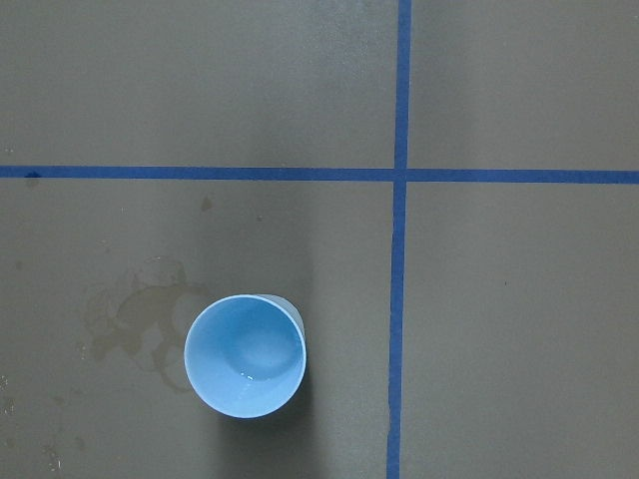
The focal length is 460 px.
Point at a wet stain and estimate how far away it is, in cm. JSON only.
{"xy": [132, 313], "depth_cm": 38.0}
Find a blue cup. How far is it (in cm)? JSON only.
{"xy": [245, 349], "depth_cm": 36.3}
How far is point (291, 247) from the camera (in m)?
0.370
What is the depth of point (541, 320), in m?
0.357
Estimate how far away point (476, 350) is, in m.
0.360
